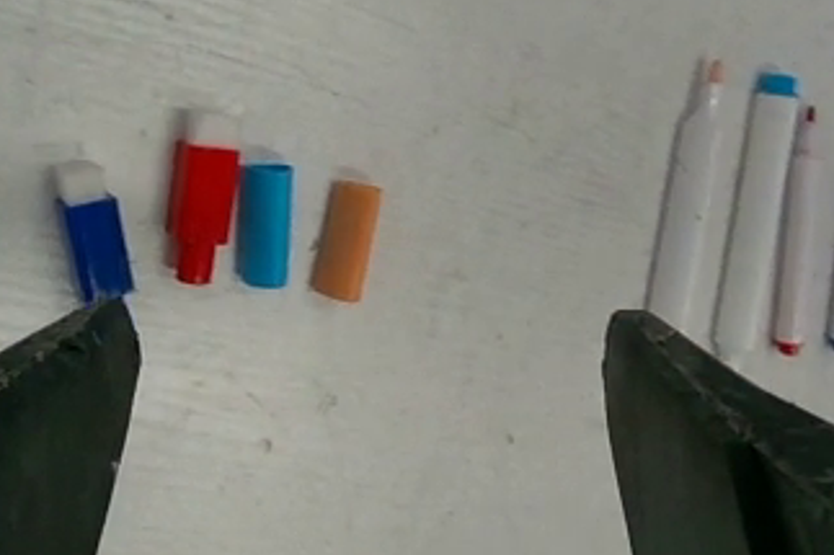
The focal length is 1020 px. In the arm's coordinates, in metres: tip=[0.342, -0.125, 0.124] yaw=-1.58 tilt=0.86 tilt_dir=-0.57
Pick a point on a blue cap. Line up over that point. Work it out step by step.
Blue cap: at (269, 181)
Spot straight below the gripper: (142, 211)
Error right in the image ≈ 0.029 m
Error up in the image ≈ 0.006 m
Image right, in the arm's axes = (cos(yaw), sin(yaw)) = (cos(-1.58), sin(-1.58)) = (-0.009, -1.000)
Image up, in the arm's axes = (-sin(yaw), cos(yaw)) = (1.000, -0.009)
Move = error right × image right + error up × image up = 0.029 × (-0.009, -1.000) + 0.006 × (1.000, -0.009) = (0.006, -0.029) m
New position = tip + move = (0.342, -0.125) + (0.006, -0.029) = (0.348, -0.154) m
Distance to move = √(0.006² + (-0.029)²) = 0.030 m
Lined up before moving (within 0.02 m)? 0.030 ≥ 0.02, so no
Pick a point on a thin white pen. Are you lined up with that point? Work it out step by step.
Thin white pen: at (809, 166)
Spot straight below the gripper: (142, 211)
Error right in the image ≈ 0.228 m
Error up in the image ≈ -0.004 m
Image right, in the arm's axes = (cos(yaw), sin(yaw)) = (cos(-1.58), sin(-1.58)) = (-0.009, -1.000)
Image up, in the arm's axes = (-sin(yaw), cos(yaw)) = (1.000, -0.009)
Move = error right × image right + error up × image up = 0.228 × (-0.009, -1.000) + (-0.004) × (1.000, -0.009) = (-0.006, -0.228) m
New position = tip + move = (0.342, -0.125) + (-0.006, -0.228) = (0.336, -0.353) m
Distance to move = √((-0.006)² + (-0.228)²) = 0.228 m
Lined up (within 0.02 m)? 0.228 ≥ 0.02, so no
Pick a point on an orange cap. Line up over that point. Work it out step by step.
Orange cap: at (355, 205)
Spot straight below the gripper: (142, 211)
Error right in the image ≈ 0.053 m
Error up in the image ≈ -0.002 m
Image right, in the arm's axes = (cos(yaw), sin(yaw)) = (cos(-1.58), sin(-1.58)) = (-0.009, -1.000)
Image up, in the arm's axes = (-sin(yaw), cos(yaw)) = (1.000, -0.009)
Move = error right × image right + error up × image up = 0.053 × (-0.009, -1.000) + (-0.002) × (1.000, -0.009) = (-0.002, -0.053) m
New position = tip + move = (0.342, -0.125) + (-0.002, -0.053) = (0.340, -0.178) m
Distance to move = √((-0.002)² + (-0.053)²) = 0.053 m
Lined up before moving (within 0.02 m)? 0.053 ≥ 0.02, so no
